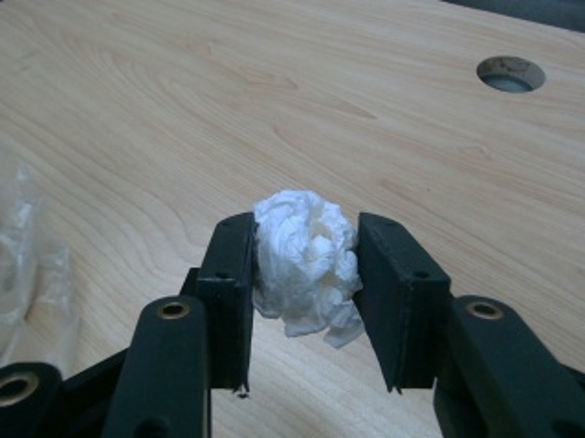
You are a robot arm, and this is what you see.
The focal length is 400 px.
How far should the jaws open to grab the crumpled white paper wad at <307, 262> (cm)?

2.3 cm

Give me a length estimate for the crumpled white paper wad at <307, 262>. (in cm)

3.7 cm

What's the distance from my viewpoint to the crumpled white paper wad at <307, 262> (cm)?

9.1 cm

